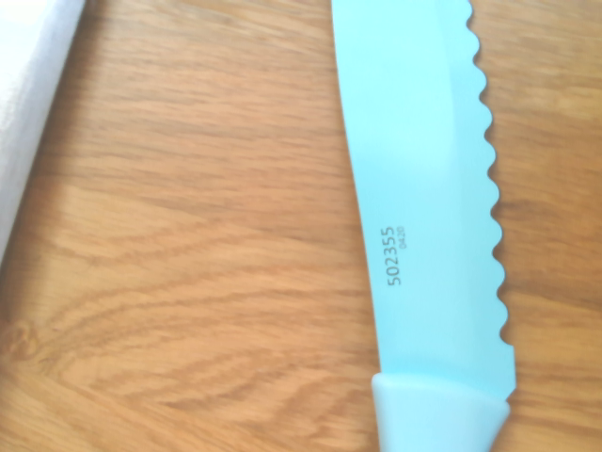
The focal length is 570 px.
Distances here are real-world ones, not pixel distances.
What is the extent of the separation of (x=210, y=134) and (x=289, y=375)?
0.215 ft

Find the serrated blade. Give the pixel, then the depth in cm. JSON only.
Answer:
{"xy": [423, 188], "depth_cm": 13.9}

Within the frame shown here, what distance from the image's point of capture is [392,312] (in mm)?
136

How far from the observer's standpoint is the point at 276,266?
0.147 metres

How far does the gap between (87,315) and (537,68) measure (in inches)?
5.23

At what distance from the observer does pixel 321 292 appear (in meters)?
0.147

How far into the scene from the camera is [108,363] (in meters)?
0.146

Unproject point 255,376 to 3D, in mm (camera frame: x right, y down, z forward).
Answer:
(-12, 40, 146)

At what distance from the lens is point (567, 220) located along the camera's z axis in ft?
0.486

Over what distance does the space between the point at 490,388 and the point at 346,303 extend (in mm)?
39

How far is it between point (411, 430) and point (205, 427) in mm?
51

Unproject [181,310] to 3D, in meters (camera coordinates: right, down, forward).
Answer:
(-0.031, 0.023, 0.147)

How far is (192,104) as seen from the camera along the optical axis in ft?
0.492

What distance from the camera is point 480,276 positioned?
5.40 inches

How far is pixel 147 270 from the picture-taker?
14.7 centimetres
